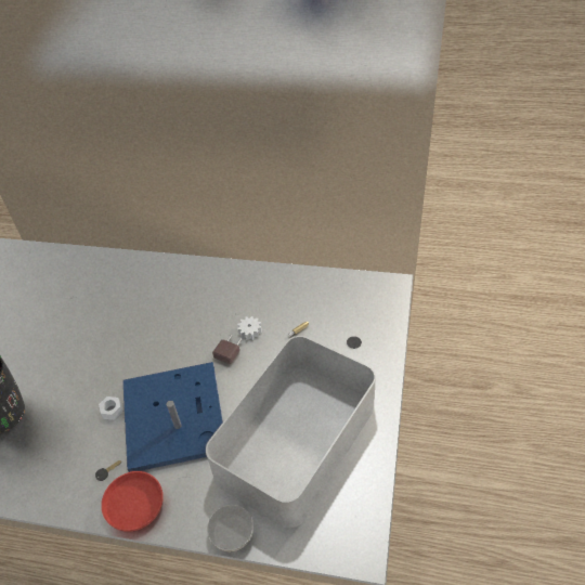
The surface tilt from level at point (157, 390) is 0°.
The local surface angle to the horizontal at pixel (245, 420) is 89°.
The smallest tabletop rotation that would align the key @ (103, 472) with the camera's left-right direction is 30°.
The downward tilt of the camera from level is 48°.
